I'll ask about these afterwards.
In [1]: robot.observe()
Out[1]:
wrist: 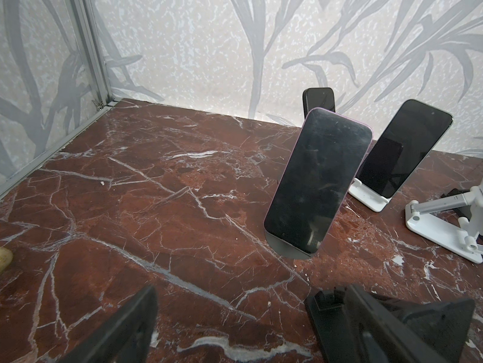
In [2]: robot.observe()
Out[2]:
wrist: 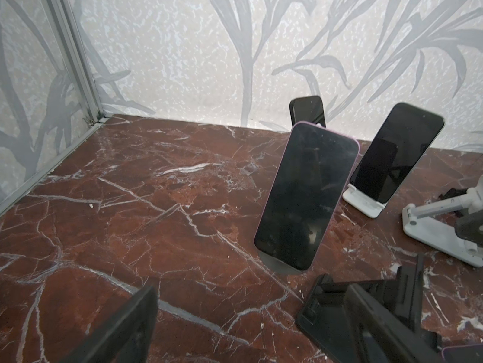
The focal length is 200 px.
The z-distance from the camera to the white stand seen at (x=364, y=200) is 14.1 inches.
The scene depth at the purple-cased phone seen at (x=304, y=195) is 8.5 inches.
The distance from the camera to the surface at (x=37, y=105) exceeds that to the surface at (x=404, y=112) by 4.2 inches.
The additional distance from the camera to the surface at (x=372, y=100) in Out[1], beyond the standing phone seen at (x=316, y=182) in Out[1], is 12.9 inches.
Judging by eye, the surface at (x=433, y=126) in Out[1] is 11.6 inches from the camera.
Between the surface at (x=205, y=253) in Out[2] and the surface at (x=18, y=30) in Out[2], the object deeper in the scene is the surface at (x=18, y=30) in Out[2].
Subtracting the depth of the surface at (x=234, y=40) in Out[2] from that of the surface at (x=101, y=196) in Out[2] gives -5.4 inches.
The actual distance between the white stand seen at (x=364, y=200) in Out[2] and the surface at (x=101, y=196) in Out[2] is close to 17.4 inches.
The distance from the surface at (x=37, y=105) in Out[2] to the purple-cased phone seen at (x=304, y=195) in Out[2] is 20.6 inches.
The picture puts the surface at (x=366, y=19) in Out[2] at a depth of 17.3 inches.
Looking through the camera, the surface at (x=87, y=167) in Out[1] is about 13.2 inches away.
